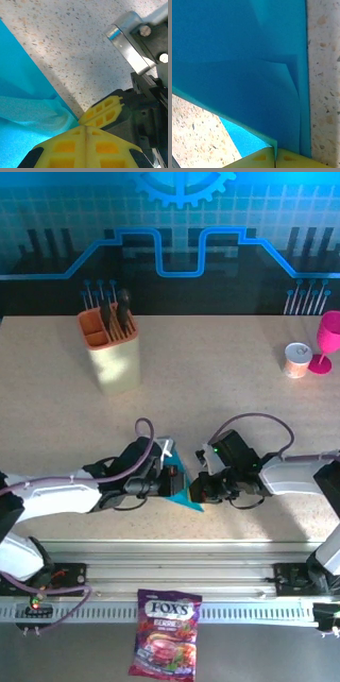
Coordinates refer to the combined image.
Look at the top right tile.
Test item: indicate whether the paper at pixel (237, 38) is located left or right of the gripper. The answer is left.
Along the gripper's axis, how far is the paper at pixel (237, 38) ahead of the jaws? Still 0.5 inches.
